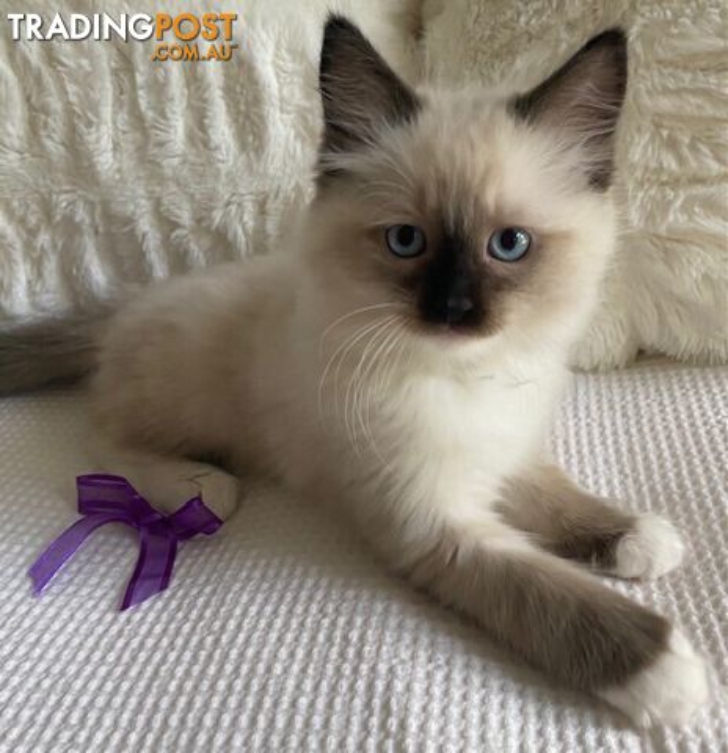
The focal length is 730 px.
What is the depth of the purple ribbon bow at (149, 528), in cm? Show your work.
Endpoints: (33, 591), (222, 521)
Actual span ~ 7.1 cm
Span in the image = sqrt((222 - 33)**2 + (591 - 521)**2) = 202 px
Distance from the camera = focal length * actual span / span in the image = 730 * 7.1 / 202 = 25.7 cm
